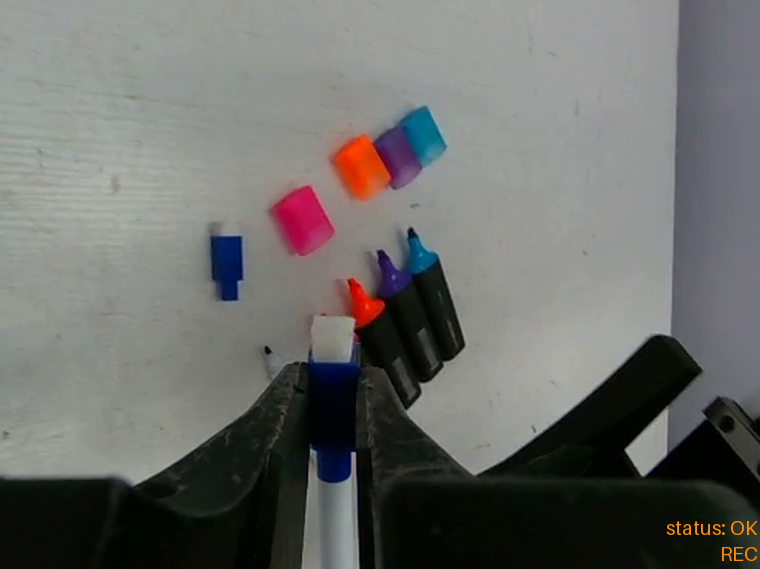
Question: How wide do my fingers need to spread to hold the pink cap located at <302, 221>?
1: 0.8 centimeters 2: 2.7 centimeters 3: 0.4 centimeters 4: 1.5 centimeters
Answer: 2

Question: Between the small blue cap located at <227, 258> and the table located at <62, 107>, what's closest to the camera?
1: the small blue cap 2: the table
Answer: 2

